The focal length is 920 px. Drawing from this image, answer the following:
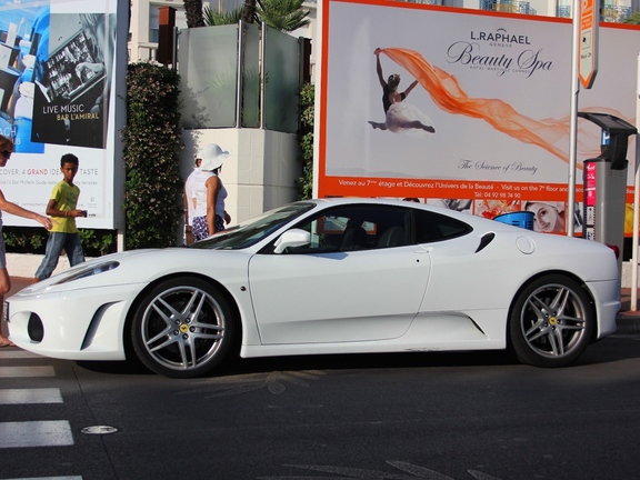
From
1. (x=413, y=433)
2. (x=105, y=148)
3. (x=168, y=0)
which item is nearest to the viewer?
(x=413, y=433)

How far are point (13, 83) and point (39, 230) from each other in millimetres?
2292

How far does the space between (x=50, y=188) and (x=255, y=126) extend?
3.24m

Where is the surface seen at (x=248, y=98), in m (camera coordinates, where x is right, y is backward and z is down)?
(-1.11, -14.20, -2.20)

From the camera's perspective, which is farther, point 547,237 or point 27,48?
point 27,48

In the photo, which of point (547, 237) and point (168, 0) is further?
point (168, 0)

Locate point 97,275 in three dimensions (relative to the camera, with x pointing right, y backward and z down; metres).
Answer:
(-1.56, -6.39, 0.24)

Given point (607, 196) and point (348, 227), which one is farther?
point (607, 196)

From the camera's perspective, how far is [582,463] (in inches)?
181

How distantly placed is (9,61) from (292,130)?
4508 mm

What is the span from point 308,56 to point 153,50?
1856 cm

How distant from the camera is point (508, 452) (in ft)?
15.7

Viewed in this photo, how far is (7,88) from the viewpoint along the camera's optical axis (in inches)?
551

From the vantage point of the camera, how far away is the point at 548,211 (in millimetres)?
13883

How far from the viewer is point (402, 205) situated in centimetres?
721

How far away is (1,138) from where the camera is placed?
7.98 meters

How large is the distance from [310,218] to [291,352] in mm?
1049

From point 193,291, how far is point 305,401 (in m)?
1.17

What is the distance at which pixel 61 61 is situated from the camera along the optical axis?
13647 millimetres

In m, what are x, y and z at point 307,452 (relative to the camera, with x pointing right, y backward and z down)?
(-0.07, -4.72, 1.10)

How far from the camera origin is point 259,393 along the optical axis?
6112mm

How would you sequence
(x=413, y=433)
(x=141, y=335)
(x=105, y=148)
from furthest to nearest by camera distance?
1. (x=105, y=148)
2. (x=141, y=335)
3. (x=413, y=433)

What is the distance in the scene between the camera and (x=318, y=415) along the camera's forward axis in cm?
554
